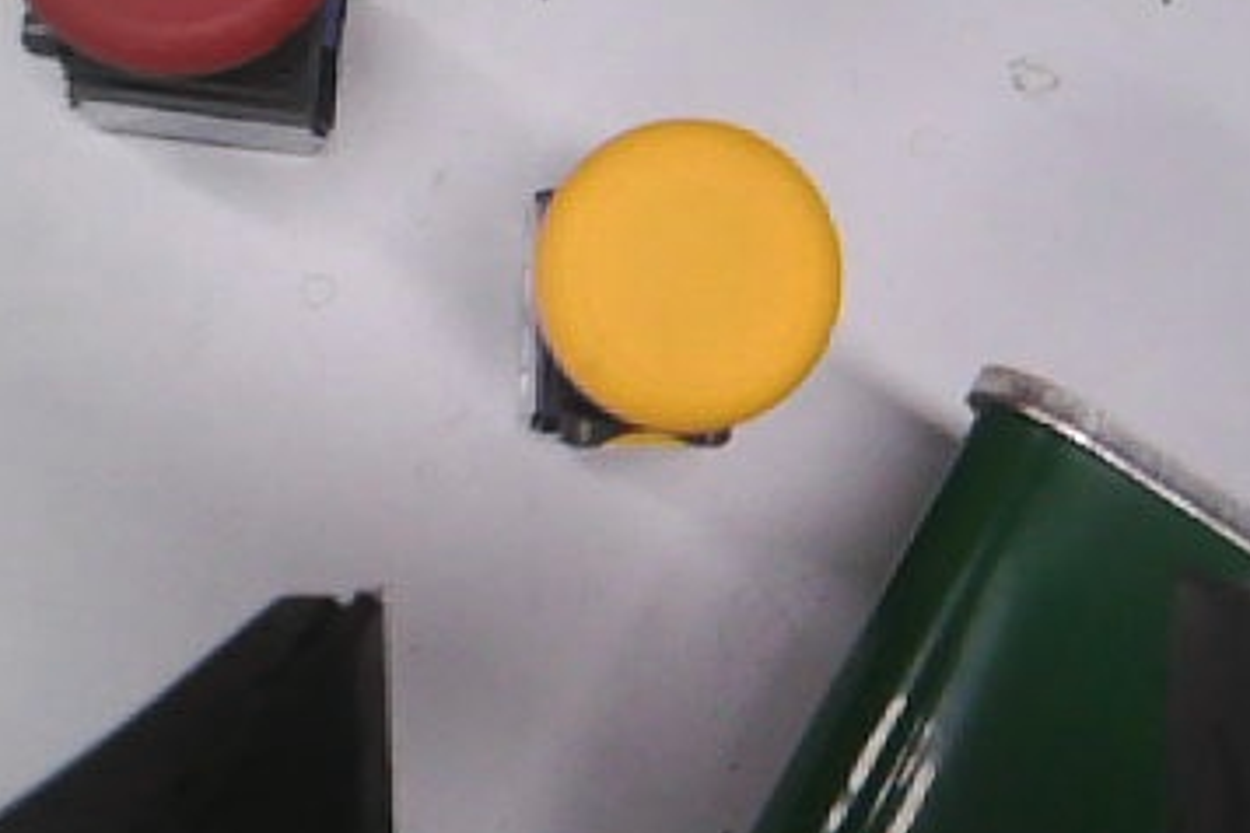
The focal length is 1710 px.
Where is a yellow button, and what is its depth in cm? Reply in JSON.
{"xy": [691, 257], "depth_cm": 21.0}
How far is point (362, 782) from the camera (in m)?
0.112
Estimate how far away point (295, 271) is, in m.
0.272
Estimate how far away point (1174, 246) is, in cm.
30.6
